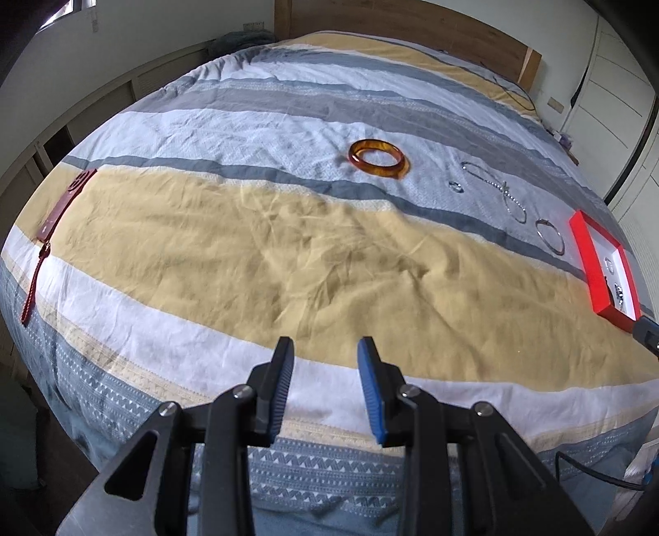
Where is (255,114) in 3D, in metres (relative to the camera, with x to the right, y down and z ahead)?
(-0.125, -0.291, 0.371)

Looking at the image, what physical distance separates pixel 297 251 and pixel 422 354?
0.441 ft

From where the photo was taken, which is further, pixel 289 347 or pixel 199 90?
pixel 199 90

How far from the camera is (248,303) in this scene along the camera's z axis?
0.19m

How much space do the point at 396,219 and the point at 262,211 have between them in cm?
13.6

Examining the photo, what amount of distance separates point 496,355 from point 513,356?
0.91 inches

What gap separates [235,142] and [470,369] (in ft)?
1.27

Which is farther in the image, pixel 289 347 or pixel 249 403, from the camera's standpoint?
pixel 289 347

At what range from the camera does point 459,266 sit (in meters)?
0.22

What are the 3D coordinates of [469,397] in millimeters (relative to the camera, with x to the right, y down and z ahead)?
(110, 91, 155)

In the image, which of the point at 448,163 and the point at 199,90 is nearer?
the point at 448,163

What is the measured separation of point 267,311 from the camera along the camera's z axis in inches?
7.55

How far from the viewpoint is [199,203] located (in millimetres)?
240

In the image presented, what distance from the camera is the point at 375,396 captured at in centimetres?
7.8

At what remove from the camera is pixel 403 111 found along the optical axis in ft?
1.40

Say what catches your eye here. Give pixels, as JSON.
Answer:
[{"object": "tassel", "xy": [62, 206]}, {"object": "red box", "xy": [585, 252]}, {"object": "silver bangle", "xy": [550, 238]}, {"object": "amber bangle", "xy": [379, 159]}, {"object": "silver chain", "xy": [501, 188]}, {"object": "small ring", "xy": [456, 186]}]

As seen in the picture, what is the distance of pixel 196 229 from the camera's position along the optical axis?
0.22 metres

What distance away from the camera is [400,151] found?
0.31m
